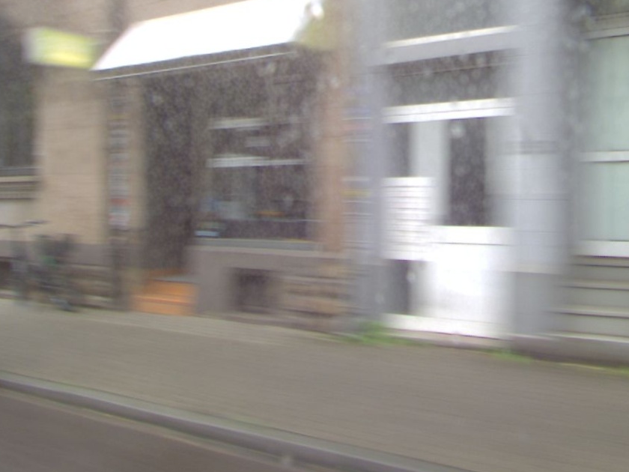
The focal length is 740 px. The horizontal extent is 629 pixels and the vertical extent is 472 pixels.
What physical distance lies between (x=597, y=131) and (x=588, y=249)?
3.66 feet

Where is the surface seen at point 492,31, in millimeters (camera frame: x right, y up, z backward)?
(1681, 1855, -6705)

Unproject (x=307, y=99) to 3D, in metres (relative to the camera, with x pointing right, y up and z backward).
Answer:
(-0.10, 2.32, -12.93)

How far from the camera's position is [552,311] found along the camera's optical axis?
6.25 metres

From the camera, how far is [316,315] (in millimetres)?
7764

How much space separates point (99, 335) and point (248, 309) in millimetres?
1597

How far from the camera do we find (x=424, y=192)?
7263mm

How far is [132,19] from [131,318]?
365 cm

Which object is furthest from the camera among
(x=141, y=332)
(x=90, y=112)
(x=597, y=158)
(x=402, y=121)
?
(x=90, y=112)

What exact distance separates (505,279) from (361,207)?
1.68 meters

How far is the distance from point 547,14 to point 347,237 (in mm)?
2892

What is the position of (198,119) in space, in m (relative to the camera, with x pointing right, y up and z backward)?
(-1.56, 1.53, -10.19)

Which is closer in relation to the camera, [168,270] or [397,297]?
[397,297]

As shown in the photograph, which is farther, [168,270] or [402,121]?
[168,270]

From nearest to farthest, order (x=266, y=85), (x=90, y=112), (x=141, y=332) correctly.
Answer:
(x=141, y=332) → (x=90, y=112) → (x=266, y=85)

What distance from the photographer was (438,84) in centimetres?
741

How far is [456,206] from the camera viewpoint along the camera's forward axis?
7058 millimetres

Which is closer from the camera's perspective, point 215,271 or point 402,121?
point 402,121

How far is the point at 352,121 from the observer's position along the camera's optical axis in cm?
753

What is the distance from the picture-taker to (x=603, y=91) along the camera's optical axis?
22.5 feet

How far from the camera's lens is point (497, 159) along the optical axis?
22.1ft

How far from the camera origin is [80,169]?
32.6ft

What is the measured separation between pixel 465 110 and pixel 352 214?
62.5 inches
